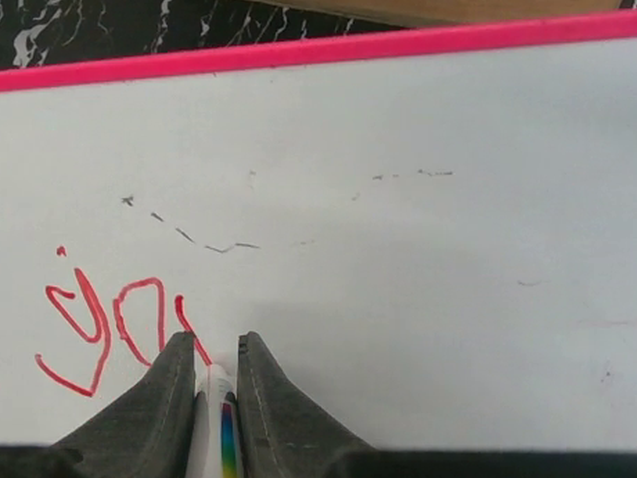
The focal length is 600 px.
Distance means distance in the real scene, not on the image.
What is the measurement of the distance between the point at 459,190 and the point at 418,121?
0.021 metres

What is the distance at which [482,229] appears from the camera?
16.4 centimetres

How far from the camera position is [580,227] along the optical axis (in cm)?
16.0

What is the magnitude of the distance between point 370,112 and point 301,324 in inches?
2.52

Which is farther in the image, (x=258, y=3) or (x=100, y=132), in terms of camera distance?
(x=258, y=3)

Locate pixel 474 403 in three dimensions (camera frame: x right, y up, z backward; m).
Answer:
(0.044, -0.048, -0.179)

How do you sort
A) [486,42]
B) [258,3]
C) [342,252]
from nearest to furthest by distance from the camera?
1. [486,42]
2. [342,252]
3. [258,3]

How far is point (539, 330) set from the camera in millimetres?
170

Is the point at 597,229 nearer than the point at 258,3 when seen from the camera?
Yes

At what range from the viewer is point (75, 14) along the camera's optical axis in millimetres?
444

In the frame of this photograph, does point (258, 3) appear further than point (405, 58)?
Yes

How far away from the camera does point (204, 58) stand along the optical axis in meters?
0.157

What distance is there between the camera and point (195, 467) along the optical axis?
0.094m

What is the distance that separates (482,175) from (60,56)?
1.271 feet

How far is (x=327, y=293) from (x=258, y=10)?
277 millimetres

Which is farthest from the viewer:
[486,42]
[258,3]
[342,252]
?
[258,3]

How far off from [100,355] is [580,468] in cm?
18.2

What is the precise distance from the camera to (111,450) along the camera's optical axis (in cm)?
7.1

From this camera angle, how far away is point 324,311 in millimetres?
177

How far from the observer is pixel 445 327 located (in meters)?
0.173

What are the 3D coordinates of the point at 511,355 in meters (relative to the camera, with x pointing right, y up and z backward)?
(0.052, -0.032, -0.173)

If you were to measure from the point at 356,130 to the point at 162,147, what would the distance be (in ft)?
0.177

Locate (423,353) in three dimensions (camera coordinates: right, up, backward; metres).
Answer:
(0.029, -0.033, -0.177)
